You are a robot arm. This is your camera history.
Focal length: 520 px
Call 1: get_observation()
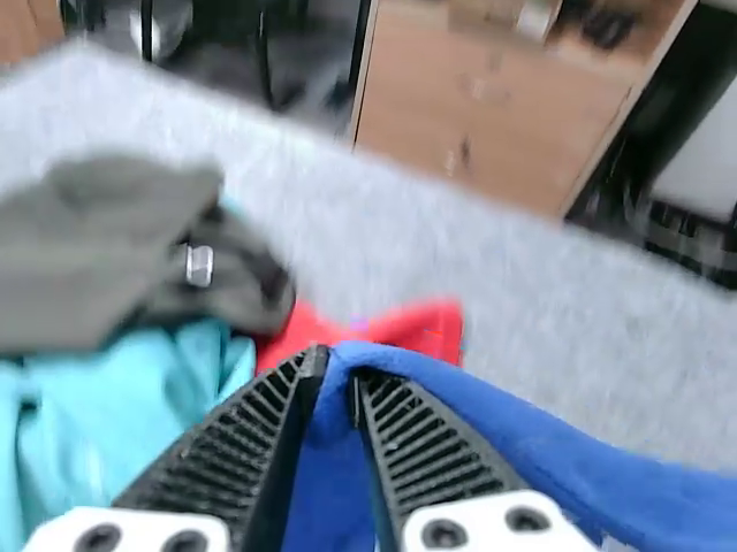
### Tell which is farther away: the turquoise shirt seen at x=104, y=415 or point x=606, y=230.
Point x=606, y=230 is further.

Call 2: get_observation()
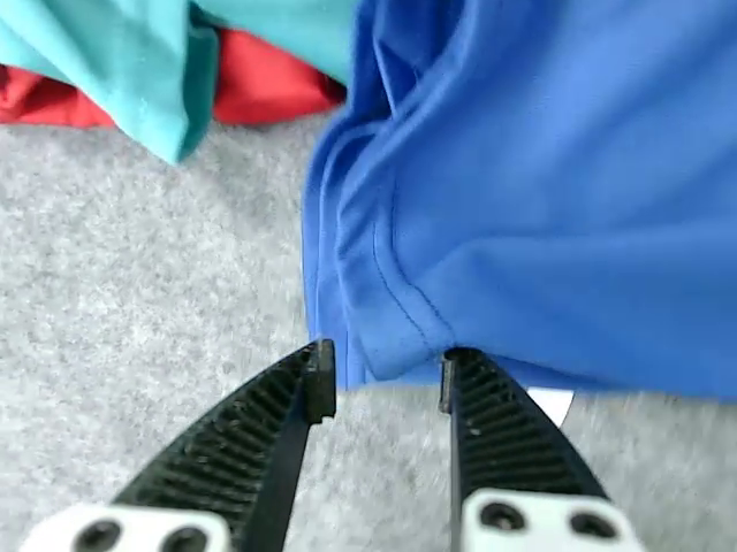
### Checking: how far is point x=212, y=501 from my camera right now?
It's about 8.1 centimetres away.

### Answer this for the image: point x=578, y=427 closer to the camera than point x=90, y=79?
No

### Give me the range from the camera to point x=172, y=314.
Roughly 18.4 centimetres.

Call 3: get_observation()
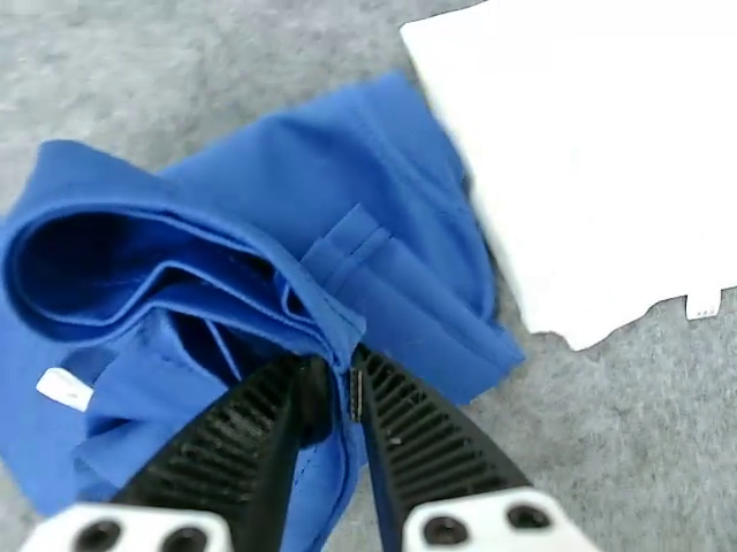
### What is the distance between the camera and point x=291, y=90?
The depth is 21.1 centimetres.

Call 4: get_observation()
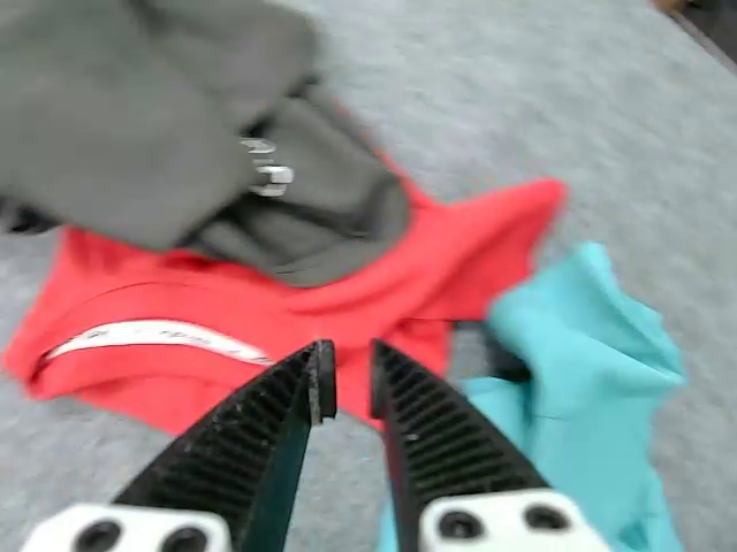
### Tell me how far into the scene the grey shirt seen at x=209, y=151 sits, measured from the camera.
That's 22.4 centimetres.

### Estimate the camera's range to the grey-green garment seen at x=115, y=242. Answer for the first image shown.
Estimated at 28.7 centimetres.

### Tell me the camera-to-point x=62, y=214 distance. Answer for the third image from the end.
Around 18.1 centimetres.

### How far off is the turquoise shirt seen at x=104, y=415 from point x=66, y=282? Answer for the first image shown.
Best guess: 7.9 centimetres.

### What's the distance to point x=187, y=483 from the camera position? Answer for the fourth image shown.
The camera is 8.4 centimetres from point x=187, y=483.

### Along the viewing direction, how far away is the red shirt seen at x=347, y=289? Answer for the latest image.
25.4 centimetres.

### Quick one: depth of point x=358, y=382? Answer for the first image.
Close to 11.5 centimetres.

